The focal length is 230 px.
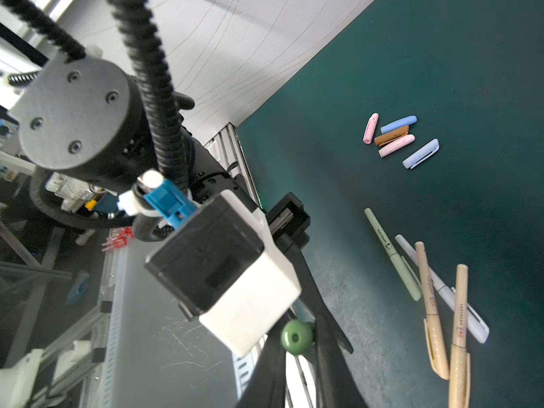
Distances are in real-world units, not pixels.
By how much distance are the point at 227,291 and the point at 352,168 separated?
0.38 m

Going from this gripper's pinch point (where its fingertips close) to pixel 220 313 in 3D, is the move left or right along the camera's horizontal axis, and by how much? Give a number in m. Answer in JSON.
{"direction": "left", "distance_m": 0.027}

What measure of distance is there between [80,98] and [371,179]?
36.3 cm

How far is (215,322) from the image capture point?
0.251ft

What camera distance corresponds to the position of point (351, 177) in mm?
399

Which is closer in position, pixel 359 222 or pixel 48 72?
pixel 48 72

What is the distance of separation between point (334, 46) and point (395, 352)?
64.3 centimetres

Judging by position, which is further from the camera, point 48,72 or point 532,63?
point 532,63

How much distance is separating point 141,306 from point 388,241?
1.980 feet

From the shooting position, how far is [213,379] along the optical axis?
1.352 ft

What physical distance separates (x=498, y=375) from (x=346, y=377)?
283 mm

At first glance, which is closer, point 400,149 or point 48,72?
point 48,72

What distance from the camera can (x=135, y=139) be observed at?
131 millimetres

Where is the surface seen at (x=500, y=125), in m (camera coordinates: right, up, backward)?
(0.324, 0.104, -0.283)

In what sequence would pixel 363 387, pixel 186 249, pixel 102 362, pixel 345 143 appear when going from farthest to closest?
pixel 102 362, pixel 345 143, pixel 363 387, pixel 186 249

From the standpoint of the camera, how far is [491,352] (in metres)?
0.22

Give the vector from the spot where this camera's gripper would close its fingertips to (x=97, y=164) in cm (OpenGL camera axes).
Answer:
(-9.8, 6.6, -3.2)

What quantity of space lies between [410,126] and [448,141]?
0.07 metres

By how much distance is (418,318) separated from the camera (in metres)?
0.27

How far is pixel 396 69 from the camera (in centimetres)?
42.9

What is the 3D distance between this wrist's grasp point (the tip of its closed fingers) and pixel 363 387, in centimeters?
26.7

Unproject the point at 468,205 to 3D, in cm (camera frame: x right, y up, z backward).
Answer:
(26.2, -0.2, -27.5)

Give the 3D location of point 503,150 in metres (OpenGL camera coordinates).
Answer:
(0.314, 0.068, -0.271)

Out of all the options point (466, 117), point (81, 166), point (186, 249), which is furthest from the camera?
point (466, 117)

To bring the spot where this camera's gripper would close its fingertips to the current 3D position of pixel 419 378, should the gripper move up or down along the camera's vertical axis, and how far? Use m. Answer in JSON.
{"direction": "down", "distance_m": 0.139}

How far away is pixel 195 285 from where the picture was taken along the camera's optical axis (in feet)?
0.25

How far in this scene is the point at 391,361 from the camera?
26.9 cm
